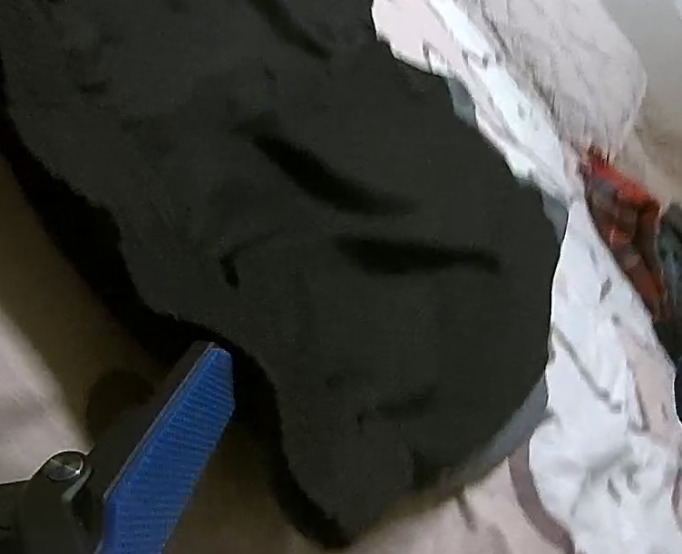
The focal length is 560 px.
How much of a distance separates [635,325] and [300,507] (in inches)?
22.94

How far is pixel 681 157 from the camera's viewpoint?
1.288m

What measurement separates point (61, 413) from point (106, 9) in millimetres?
158

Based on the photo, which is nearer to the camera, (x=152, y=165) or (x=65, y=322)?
(x=65, y=322)

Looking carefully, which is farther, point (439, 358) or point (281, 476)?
point (439, 358)

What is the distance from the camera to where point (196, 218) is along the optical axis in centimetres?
19.1

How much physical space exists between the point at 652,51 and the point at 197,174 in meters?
1.486

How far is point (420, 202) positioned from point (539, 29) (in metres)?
0.753

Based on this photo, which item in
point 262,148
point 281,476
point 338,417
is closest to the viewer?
point 281,476

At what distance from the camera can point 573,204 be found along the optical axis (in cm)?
70.0

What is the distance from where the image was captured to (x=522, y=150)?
64.4 centimetres

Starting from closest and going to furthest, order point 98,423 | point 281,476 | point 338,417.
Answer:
point 98,423 < point 281,476 < point 338,417

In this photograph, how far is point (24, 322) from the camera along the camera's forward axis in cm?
13.4

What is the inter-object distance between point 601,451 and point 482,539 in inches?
6.72

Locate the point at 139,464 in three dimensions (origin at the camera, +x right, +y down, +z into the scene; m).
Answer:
(-0.032, 0.030, 0.081)

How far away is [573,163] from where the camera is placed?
2.839 feet

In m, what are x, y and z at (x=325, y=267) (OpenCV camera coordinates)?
(-0.007, -0.004, 0.233)

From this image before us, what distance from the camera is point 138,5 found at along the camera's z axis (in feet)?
0.707

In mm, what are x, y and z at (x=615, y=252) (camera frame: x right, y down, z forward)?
(384, -27, 722)

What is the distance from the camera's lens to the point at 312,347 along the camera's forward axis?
20.5 cm

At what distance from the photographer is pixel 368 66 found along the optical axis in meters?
0.376

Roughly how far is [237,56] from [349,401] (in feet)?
0.560

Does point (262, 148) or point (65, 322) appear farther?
point (262, 148)
